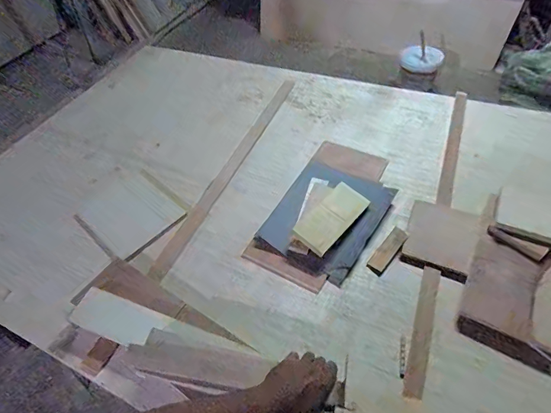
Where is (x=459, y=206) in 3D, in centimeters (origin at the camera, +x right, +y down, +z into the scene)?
(44.0, 0.0, 89.6)

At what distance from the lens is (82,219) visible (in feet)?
2.942

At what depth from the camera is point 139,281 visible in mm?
765

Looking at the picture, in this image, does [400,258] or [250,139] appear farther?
[250,139]

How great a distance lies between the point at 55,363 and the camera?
65.0 cm

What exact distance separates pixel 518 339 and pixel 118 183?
111.7cm

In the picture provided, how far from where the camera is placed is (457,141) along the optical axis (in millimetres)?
1050

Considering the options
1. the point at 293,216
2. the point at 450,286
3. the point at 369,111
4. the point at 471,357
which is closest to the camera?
the point at 471,357

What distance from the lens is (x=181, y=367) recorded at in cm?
62.3

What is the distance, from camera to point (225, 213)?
2.942 feet

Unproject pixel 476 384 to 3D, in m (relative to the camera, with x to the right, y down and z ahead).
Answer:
(0.341, 0.304, 0.639)

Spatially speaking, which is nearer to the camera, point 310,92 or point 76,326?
point 76,326

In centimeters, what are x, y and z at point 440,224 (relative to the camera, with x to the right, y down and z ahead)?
(38.0, 4.2, 85.9)

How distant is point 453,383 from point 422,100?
0.862 metres

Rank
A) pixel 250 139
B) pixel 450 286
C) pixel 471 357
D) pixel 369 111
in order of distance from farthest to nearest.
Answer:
pixel 369 111, pixel 250 139, pixel 450 286, pixel 471 357

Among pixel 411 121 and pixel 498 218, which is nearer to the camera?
pixel 498 218

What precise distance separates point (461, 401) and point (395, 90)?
0.943 metres

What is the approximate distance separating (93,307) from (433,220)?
78.7 centimetres

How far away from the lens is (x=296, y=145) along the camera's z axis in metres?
1.036

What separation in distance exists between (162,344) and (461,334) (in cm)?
55.5

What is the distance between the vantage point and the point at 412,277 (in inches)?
30.81

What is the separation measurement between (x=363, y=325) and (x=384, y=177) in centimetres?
41.5

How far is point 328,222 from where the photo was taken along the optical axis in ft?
2.667
